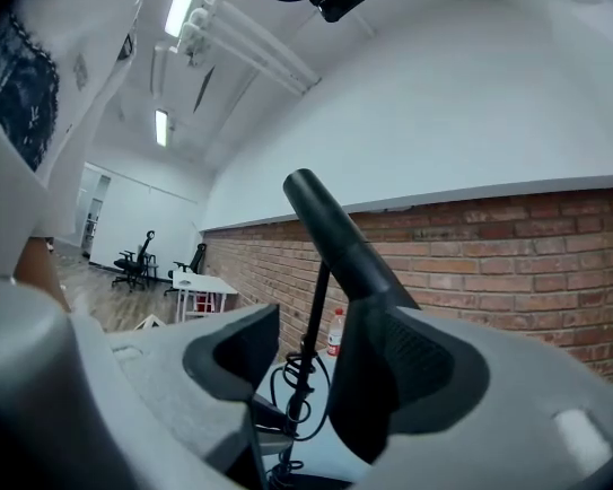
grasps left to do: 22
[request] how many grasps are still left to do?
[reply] 22 grasps
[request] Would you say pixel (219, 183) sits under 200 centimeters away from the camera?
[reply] No
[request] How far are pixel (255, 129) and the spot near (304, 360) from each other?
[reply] About 281 centimeters, straight-line.
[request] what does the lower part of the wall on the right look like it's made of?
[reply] reddish brick
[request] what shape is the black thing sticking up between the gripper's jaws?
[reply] a long cylinder
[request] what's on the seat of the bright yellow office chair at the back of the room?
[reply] the office chairs back there are black, not yellow.
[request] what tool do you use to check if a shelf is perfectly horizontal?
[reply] a spirit level
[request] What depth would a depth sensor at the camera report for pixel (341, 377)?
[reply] Somewhere near 13 centimeters.
